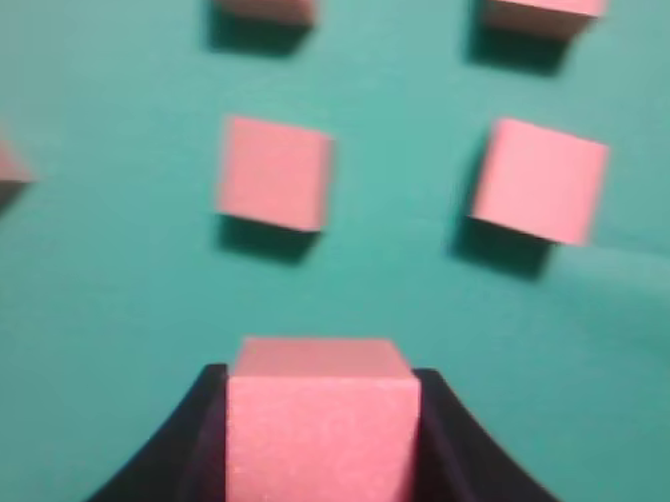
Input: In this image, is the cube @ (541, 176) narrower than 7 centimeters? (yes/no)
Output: yes
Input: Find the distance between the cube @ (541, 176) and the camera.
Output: about 19.0 centimeters
